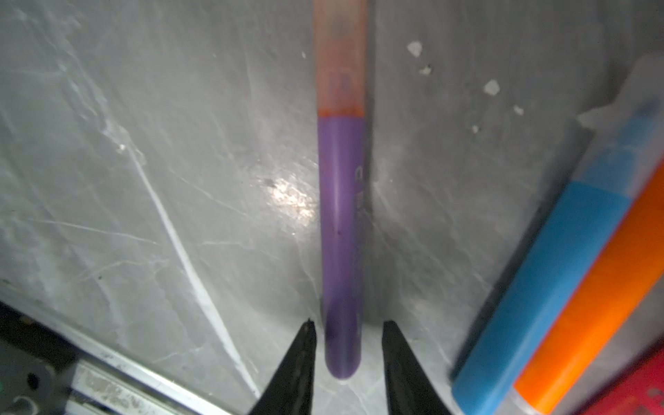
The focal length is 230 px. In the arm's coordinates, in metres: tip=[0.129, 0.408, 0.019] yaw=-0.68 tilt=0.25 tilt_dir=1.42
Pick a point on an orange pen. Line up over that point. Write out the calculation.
Orange pen: pixel (586, 314)
Going straight down, the gripper lands at: (344, 333)
Gap right in the picture: about 0.084 m
Gap up in the picture: about 0.017 m
Picture right, in the arm's axes = (cos(yaw), sin(yaw)) = (cos(-0.68), sin(-0.68)) = (0.778, -0.629)
Picture up, in the arm's axes = (-sin(yaw), cos(yaw)) = (0.629, 0.778)
Move = gap right * picture right + gap up * picture up = 0.084 * (0.778, -0.629) + 0.017 * (0.629, 0.778) = (0.076, -0.040) m
Target = tip + move = (0.129, 0.408) + (0.076, -0.040) = (0.205, 0.368) m
Length of the move = sqrt(0.076^2 + (-0.040)^2) = 0.086 m
Lined up to begin with (within 0.02 m)? 0.086 >= 0.02, so no
